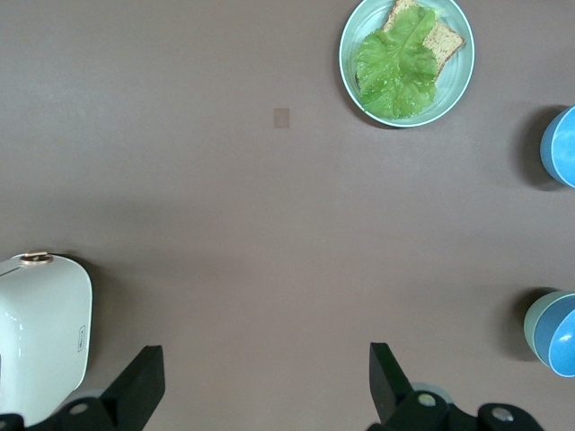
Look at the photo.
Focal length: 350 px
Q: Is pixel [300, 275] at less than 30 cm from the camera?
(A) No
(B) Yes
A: A
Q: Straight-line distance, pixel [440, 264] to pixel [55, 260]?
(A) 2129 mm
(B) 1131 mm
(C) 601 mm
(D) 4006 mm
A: C
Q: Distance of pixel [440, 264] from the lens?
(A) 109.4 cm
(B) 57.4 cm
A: B
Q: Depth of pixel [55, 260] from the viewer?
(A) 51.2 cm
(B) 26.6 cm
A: A
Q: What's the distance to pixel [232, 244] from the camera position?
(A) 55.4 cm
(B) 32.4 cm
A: A
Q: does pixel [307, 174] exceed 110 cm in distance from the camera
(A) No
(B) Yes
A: A
